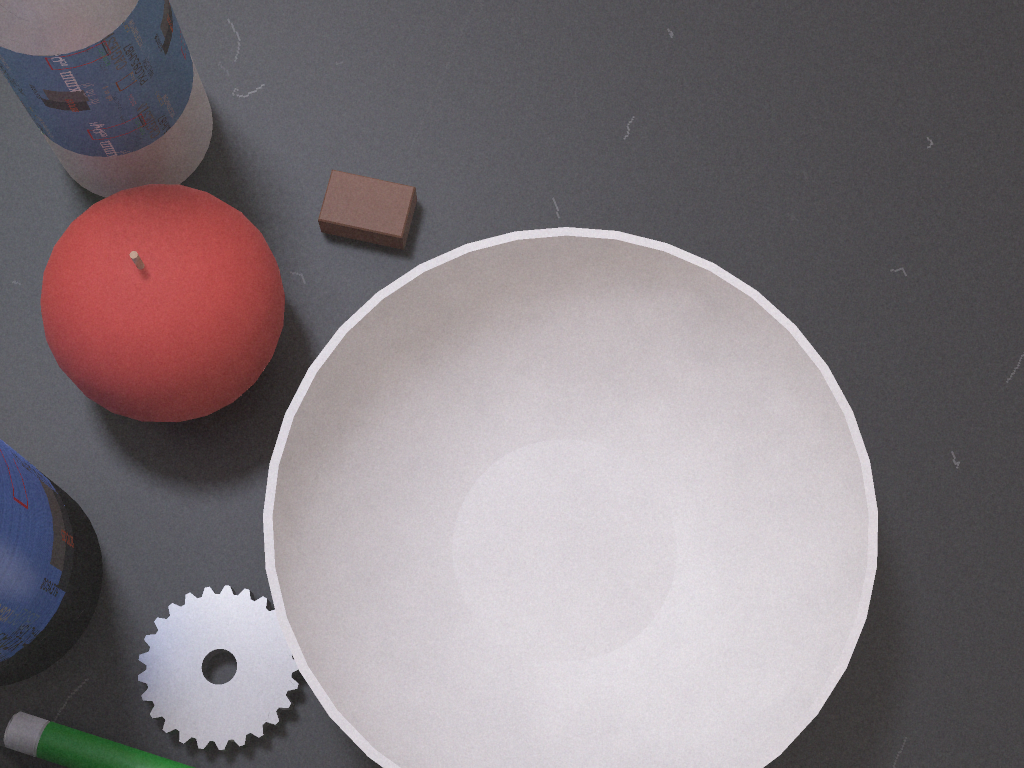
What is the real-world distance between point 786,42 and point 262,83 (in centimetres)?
20.1

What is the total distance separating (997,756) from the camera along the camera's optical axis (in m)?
0.552

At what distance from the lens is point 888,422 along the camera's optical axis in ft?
1.917

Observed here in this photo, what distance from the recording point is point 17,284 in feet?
1.962

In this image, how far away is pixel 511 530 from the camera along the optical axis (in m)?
0.569

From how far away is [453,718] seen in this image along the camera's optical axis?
0.535 m

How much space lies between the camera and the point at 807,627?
528 millimetres

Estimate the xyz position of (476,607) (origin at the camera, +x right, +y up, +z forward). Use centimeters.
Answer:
(-1.2, -7.7, 56.1)

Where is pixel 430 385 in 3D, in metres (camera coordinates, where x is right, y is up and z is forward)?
(-0.028, -0.001, 0.566)

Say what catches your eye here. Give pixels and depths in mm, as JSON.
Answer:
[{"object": "gear", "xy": [191, 656], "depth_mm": 551}, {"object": "bowl", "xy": [570, 514], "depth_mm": 571}]

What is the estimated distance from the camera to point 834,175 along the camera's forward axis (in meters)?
0.611

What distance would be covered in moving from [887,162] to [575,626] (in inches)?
8.33

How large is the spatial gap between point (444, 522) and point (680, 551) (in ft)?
0.272

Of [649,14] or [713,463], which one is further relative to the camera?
[649,14]

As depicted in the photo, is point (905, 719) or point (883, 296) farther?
point (883, 296)

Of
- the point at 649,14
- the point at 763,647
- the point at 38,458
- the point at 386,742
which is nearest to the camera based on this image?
the point at 386,742

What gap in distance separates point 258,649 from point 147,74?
0.640 ft

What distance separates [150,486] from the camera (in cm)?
57.7
